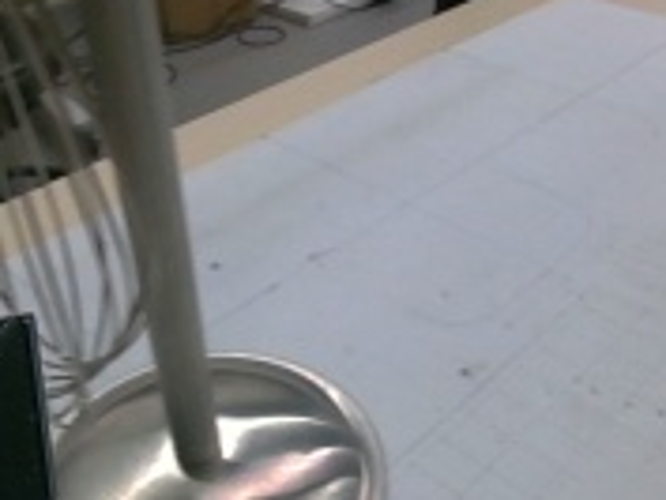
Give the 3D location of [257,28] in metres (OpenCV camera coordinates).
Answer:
(-0.214, -0.635, 2.394)

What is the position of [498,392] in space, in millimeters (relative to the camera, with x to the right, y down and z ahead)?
(75, 65, 364)

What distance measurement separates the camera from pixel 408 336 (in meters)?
0.399

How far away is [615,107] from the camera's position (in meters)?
0.612

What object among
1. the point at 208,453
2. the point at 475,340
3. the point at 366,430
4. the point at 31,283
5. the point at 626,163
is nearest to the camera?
the point at 208,453

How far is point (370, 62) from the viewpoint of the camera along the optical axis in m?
0.694

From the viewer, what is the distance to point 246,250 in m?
0.465

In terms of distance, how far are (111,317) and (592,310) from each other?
245 millimetres

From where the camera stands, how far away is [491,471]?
12.83 inches

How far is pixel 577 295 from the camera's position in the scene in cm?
42.4

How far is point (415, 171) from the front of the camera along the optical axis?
1.762 feet

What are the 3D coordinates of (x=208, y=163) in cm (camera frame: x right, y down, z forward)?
(-8.2, -5.7, 55.2)

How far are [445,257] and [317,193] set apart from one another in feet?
0.334

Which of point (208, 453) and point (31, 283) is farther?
point (31, 283)

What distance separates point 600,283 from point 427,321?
10.0cm

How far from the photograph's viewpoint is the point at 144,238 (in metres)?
0.253

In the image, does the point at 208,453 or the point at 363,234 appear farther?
the point at 363,234

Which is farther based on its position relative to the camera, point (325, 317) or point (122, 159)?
point (325, 317)

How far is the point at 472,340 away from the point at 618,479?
0.100m

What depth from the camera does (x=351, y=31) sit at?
231.7 centimetres

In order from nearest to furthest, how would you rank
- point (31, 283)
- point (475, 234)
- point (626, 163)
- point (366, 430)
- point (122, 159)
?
point (122, 159)
point (366, 430)
point (31, 283)
point (475, 234)
point (626, 163)

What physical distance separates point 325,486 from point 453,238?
0.643ft

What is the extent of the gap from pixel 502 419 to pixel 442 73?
38.3 cm
